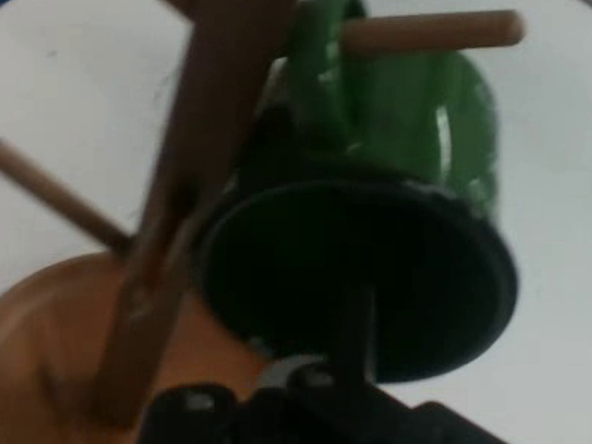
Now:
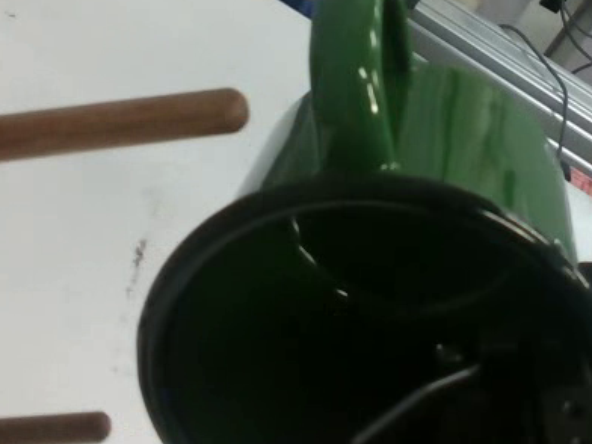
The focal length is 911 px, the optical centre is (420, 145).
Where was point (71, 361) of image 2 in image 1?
hidden
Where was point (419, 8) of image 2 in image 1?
out of view
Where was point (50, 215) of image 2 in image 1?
hidden
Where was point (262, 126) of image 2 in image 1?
hidden
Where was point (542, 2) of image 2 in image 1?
out of view
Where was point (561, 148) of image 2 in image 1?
out of view
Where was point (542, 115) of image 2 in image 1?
out of view
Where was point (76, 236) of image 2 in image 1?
hidden
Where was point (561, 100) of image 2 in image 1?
out of view
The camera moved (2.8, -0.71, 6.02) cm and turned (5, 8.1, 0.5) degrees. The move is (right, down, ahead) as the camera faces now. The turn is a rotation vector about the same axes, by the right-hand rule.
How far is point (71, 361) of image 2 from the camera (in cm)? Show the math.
Match in image 1: hidden, so can't triangulate
Estimated depth ≈ 46.0 cm
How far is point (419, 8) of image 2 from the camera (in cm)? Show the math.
Match in image 1: out of view, so can't triangulate
Estimated depth ≈ 89.2 cm
